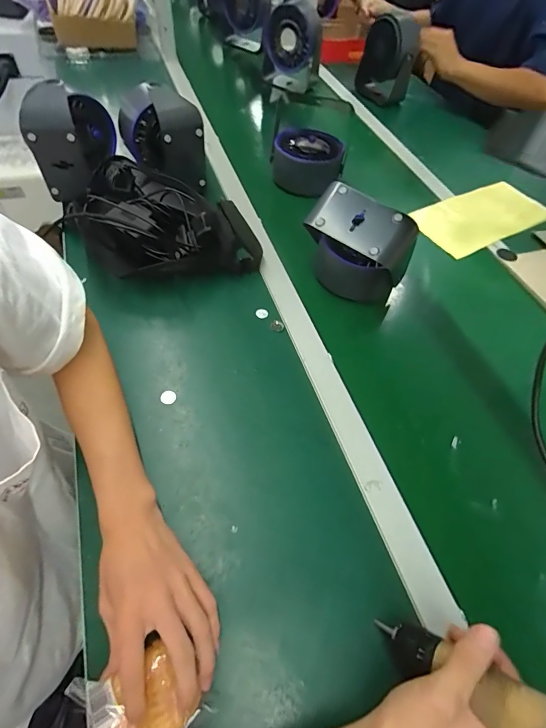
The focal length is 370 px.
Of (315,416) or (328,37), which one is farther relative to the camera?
(328,37)

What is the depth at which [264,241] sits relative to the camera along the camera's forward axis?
65.7 cm

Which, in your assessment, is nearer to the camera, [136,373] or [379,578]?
[379,578]

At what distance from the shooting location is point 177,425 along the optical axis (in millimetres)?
445

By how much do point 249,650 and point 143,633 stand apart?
107 millimetres

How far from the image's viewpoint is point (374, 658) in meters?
0.331

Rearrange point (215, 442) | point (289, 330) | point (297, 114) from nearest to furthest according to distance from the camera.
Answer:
point (215, 442) → point (289, 330) → point (297, 114)

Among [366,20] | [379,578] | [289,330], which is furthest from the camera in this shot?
[366,20]

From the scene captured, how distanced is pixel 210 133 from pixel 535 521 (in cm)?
92.7

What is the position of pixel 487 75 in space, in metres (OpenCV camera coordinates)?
(0.579, -0.779, 0.993)

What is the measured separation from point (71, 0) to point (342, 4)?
116.7 cm

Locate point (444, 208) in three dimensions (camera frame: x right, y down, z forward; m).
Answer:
(0.365, -0.333, 0.786)

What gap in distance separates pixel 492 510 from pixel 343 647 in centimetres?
22.5

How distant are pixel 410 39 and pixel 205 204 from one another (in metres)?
0.831

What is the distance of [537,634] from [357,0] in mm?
2065

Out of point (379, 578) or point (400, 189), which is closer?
point (379, 578)

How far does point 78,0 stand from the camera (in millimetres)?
988

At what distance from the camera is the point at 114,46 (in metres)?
1.020

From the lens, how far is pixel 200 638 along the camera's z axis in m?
0.296

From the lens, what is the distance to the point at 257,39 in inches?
46.18

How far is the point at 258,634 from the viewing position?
0.342 m

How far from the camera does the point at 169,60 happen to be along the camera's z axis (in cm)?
109.0

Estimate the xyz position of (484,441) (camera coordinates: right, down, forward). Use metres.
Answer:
(0.266, 0.098, 0.463)
